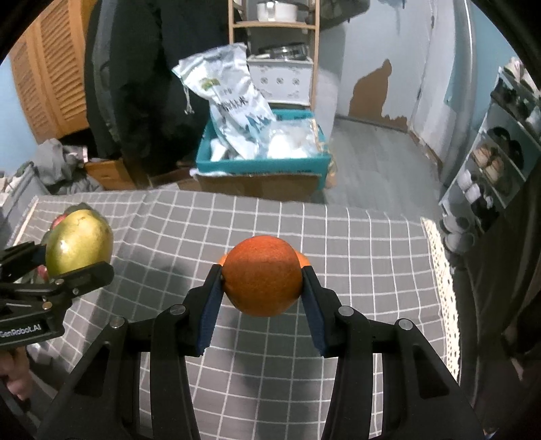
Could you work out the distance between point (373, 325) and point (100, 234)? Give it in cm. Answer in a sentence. Going straight from point (373, 325) to point (100, 234) covers 17.5cm.
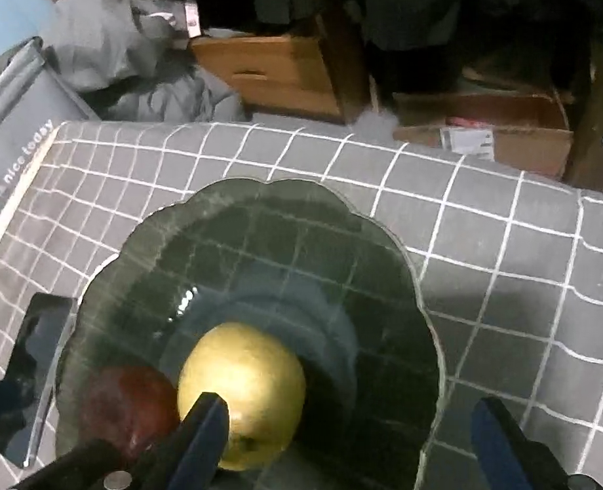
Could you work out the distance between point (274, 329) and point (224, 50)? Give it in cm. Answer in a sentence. Going straight from point (274, 329) to point (224, 50) covers 70.4cm.
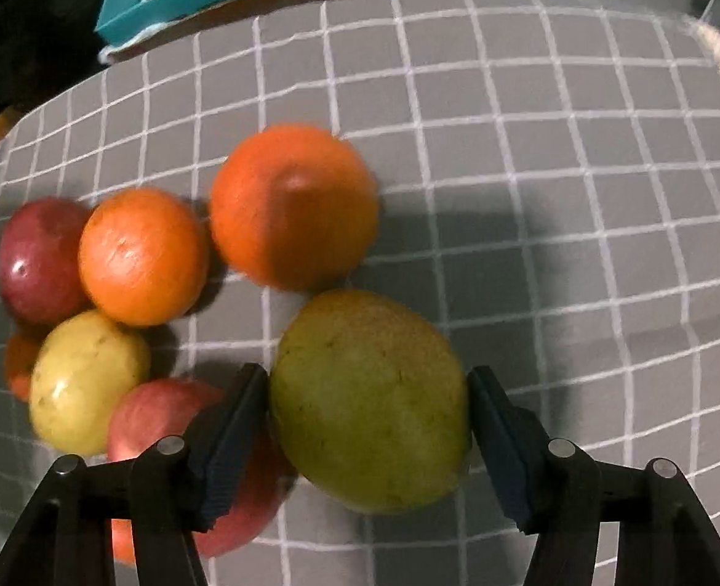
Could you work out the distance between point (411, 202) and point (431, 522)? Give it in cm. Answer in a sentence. Going straight from point (411, 202) to point (431, 522) covers 14.3cm.
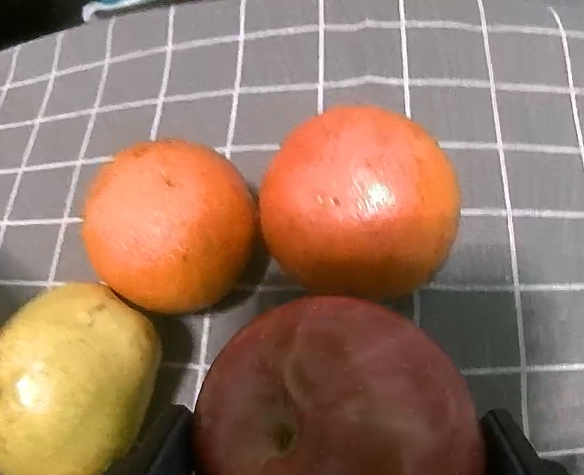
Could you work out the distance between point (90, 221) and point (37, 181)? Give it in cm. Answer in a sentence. Going straight from point (90, 221) to point (37, 181) covers 10.5cm.
